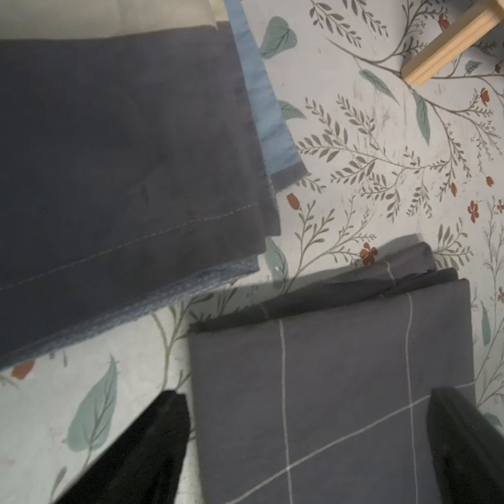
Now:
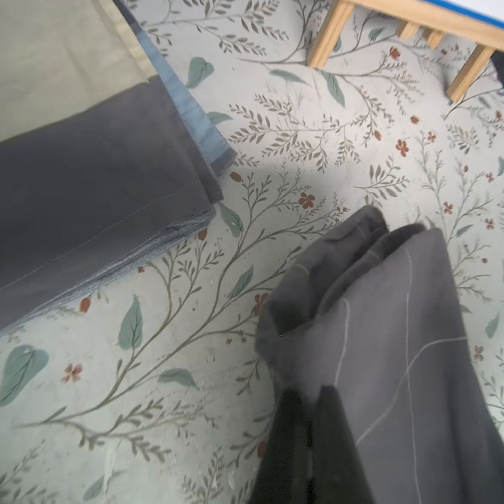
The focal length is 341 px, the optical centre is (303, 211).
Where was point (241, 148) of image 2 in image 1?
[308, 162]
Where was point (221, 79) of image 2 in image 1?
[302, 58]
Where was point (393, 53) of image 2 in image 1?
[483, 96]
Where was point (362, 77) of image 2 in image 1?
[451, 113]
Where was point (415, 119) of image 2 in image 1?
[490, 180]
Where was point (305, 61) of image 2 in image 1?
[400, 72]
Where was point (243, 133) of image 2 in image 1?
[314, 143]
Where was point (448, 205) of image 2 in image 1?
[502, 292]
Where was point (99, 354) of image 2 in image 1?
[27, 457]
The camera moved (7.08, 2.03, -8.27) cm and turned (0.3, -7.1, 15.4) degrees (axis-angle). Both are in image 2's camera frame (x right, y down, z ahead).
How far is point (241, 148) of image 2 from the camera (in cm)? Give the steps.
Match in image 1: (308, 162)
Lens distortion: small
Corrected for the turn = (308, 162) rotated by (-0.3, 7.1, -15.4) degrees = (337, 158)
Disparity in x = 337 − 241 = 96 px
Pixels from centre = 337 − 303 = 34 px
Depth = (focal length × move right − pixels from centre × move ahead) / disparity = (341 × 7.08 − 34 × (-8.27)) / 96 = (2414.28 − (-281.18)) / 96 = 2695.46 / 96 = 28.1 cm
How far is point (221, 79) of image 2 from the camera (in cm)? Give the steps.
Match in image 1: (302, 58)
Lens distortion: small, but non-square pixels can throw off triangulation
Depth by eye ≈ 28.4 cm
